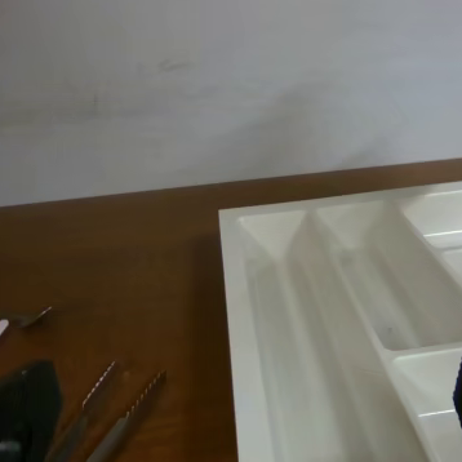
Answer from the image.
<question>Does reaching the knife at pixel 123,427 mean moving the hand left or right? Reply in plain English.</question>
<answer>Relative to my fingers, the knife at pixel 123,427 is on my left.</answer>
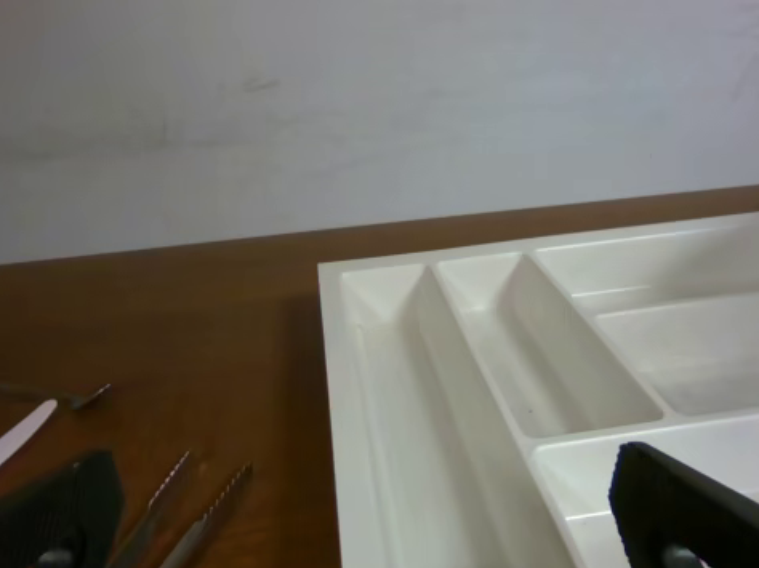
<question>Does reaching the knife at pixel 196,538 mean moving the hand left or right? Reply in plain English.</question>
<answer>Relative to my fingers, the knife at pixel 196,538 is on my left.</answer>
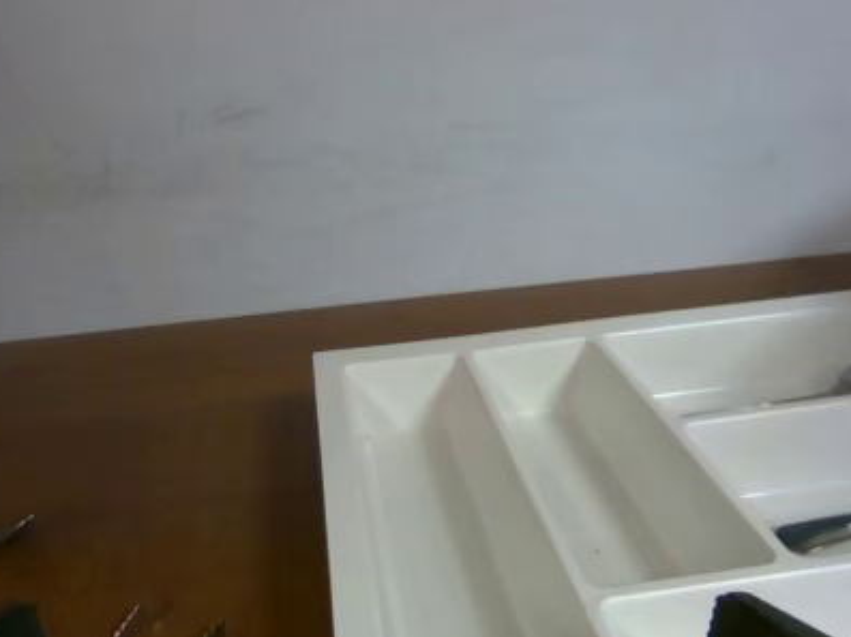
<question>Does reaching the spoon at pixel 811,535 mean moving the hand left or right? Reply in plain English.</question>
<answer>Relative to my fingers, the spoon at pixel 811,535 is on my right.</answer>
